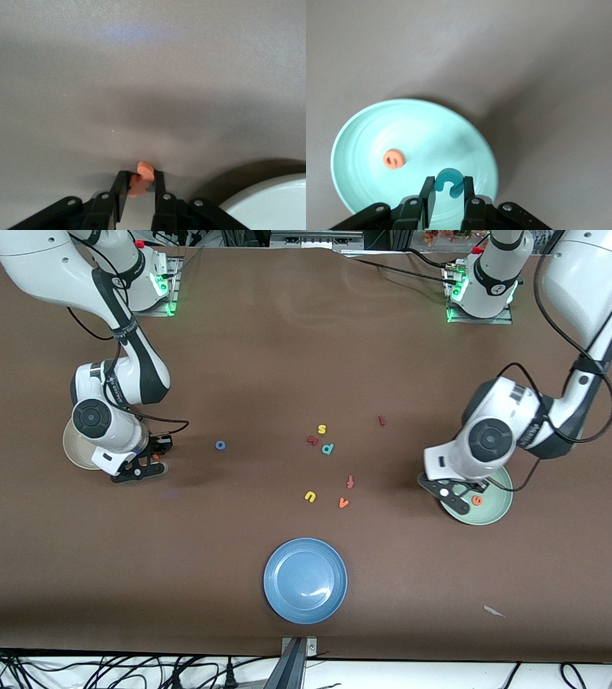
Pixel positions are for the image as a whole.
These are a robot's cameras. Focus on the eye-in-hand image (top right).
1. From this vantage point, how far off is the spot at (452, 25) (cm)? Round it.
Around 19 centimetres.
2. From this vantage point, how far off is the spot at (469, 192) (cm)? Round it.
Around 13 centimetres.
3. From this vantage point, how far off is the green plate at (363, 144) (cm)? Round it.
Around 23 centimetres.
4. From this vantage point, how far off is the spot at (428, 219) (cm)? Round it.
Around 13 centimetres.
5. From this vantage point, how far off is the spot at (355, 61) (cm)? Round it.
Around 21 centimetres.
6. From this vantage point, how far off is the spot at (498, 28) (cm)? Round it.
Around 19 centimetres.
